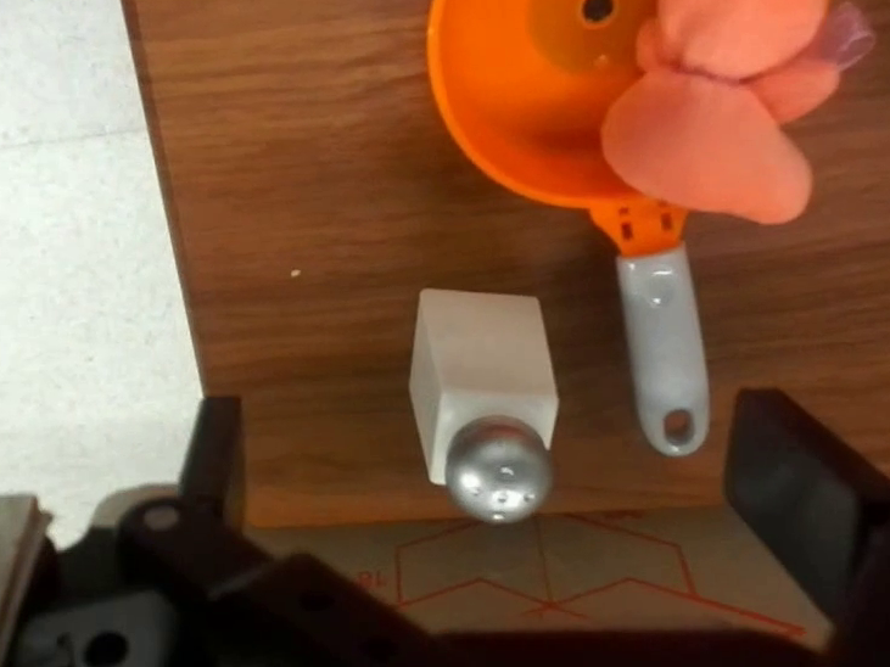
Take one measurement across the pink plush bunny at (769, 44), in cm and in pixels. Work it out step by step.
Real span ≈ 4.1 cm
Edges: (657, 12), (842, 65)
Apparent span = √((842 − 657)² + (65 − 12)²) = 192 px
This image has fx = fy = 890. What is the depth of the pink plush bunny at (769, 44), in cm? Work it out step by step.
Depth = focal length × real span / apparent span = 890 × 4.1 / 192 = 19.0 cm
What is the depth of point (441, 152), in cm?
25.6
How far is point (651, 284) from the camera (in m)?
0.23
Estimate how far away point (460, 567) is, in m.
0.33
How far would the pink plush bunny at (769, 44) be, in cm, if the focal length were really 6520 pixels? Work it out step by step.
Depth = focal length × real span / apparent span = 6520 × 4.1 / 192 = 139.2 cm
